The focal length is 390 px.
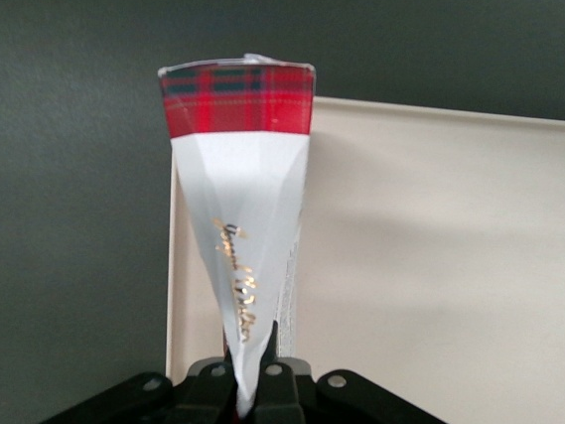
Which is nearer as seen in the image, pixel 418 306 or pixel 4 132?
pixel 4 132

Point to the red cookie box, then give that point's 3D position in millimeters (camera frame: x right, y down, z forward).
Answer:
(242, 219), at (-11, 2, 108)

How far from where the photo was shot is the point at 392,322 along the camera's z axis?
0.894 feet

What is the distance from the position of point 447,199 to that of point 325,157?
0.09 metres

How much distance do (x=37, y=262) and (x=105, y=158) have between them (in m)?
0.08

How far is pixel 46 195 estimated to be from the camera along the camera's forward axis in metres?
0.23

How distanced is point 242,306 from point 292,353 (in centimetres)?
17.1

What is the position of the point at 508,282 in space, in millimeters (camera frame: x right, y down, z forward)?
(166, 52, 281)

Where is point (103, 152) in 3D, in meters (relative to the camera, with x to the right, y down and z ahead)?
(-0.110, -0.037, 0.236)

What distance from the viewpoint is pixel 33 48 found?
0.22 metres

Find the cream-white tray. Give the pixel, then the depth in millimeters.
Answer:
(438, 268), 272 millimeters

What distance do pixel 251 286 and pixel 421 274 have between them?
0.642 feet

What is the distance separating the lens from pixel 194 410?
0.298 ft

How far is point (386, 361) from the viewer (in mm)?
276

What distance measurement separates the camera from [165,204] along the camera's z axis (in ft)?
0.80

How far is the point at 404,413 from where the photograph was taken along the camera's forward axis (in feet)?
0.31

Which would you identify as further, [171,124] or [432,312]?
[432,312]

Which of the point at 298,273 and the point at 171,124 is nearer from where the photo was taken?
the point at 171,124

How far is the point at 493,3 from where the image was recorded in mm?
256
